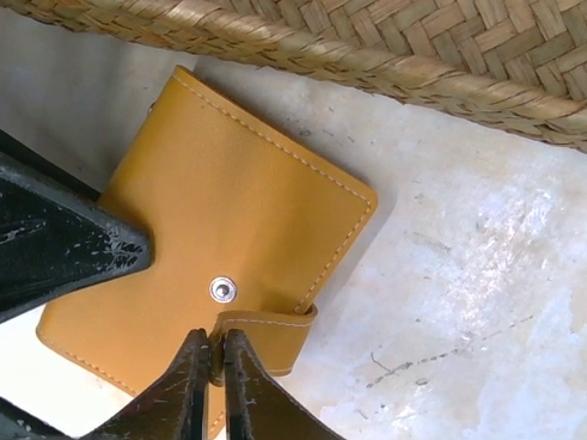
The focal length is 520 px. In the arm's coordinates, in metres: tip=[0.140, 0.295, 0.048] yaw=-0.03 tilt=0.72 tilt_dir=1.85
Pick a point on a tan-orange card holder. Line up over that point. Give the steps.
Tan-orange card holder: pixel (252, 211)
Going straight down, the gripper lands at: (236, 319)
Error right in the image ≈ 0.005 m
Error up in the image ≈ 0.035 m
Image right, in the arm's axes = (cos(yaw), sin(yaw)) = (cos(-0.03), sin(-0.03)) = (1.000, -0.030)
Image up, in the arm's axes = (-sin(yaw), cos(yaw)) = (0.030, 1.000)
Move = error right × image right + error up × image up = 0.005 × (1.000, -0.030) + 0.035 × (0.030, 1.000) = (0.006, 0.035) m
New position = tip + move = (0.140, 0.295) + (0.006, 0.035) = (0.146, 0.330) m
Distance to move = √(0.006² + 0.035²) = 0.036 m
Lined up before the move (within 0.02 m)? 0.036 ≥ 0.02, so no
